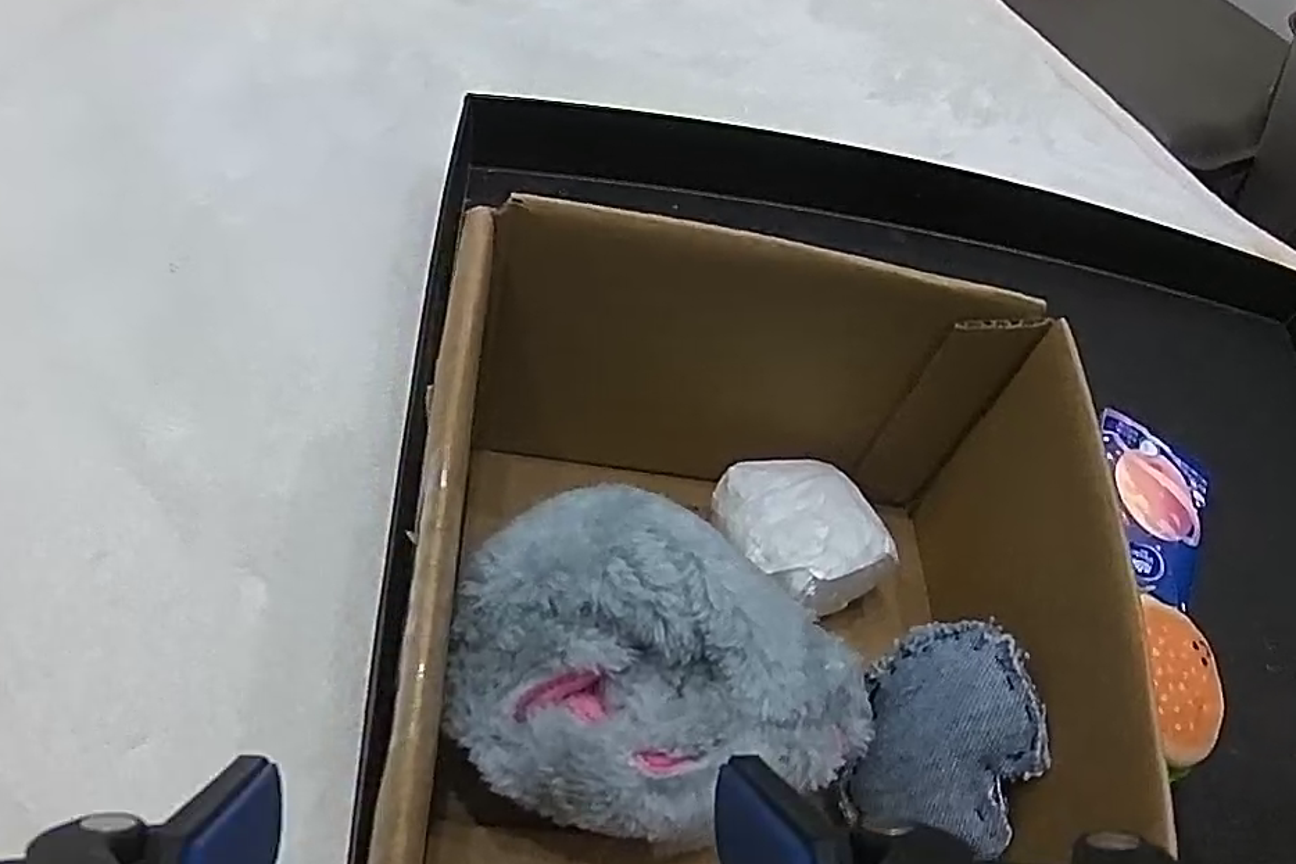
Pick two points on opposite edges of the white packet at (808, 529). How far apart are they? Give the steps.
Real size: about 5.0 cm
Edge pixels: (743, 461), (869, 593)
Size in the image = sqrt((869 - 743)^2 + (593 - 461)^2) = 182 px
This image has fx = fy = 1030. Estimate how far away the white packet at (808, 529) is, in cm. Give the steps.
Distance = focal length * real size / size in the image = 1030 * 5.0 / 182 = 28.3 cm
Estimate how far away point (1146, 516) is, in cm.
29.9
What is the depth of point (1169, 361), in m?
0.37
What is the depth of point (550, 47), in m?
0.45
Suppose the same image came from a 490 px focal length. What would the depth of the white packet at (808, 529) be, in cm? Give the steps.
Distance = focal length * real size / size in the image = 490 * 5.0 / 182 = 13.5 cm
